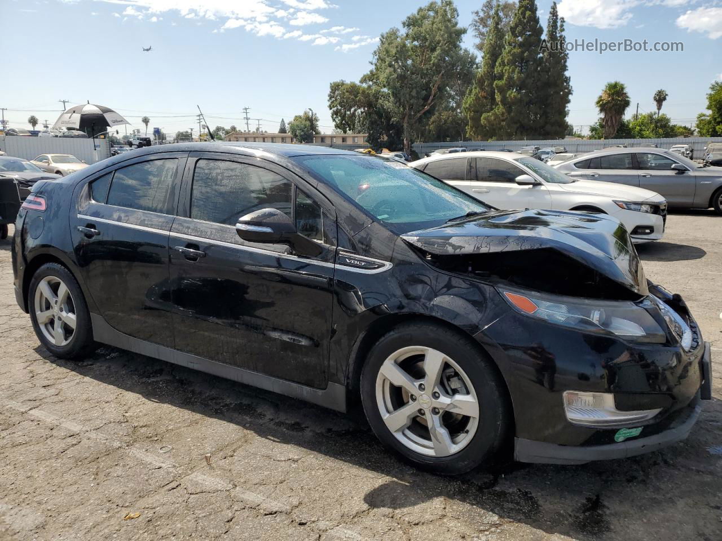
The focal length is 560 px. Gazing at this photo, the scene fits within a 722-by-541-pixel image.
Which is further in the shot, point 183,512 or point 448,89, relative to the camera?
point 448,89

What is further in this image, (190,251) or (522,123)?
(522,123)

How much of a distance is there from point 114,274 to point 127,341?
456 mm

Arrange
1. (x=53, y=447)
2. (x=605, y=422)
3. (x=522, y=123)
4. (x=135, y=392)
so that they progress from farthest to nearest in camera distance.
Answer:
(x=522, y=123)
(x=135, y=392)
(x=53, y=447)
(x=605, y=422)

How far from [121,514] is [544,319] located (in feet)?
6.46

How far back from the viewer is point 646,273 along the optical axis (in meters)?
7.07

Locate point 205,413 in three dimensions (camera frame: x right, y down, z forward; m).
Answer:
(-0.93, 0.85, 3.36)

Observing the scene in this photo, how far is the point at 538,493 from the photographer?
251cm

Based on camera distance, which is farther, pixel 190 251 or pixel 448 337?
pixel 190 251

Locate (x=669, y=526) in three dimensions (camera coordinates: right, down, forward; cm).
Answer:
(124, 103, 226)

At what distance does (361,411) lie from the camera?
10.9 ft

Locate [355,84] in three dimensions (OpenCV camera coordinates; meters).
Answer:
(-0.67, -21.00, 63.56)

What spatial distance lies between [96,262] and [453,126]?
64.5 meters

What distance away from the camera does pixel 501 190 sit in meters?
8.63

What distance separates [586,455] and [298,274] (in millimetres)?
1565

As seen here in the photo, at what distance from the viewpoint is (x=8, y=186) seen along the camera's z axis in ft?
32.7

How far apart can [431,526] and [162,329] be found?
207 centimetres

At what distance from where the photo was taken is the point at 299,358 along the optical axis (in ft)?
9.62

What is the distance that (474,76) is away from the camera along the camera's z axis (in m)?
56.5

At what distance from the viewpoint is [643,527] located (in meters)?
2.25

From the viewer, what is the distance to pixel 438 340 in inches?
97.7

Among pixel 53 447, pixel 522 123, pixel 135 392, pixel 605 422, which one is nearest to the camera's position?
pixel 605 422

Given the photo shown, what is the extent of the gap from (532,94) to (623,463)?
52013mm
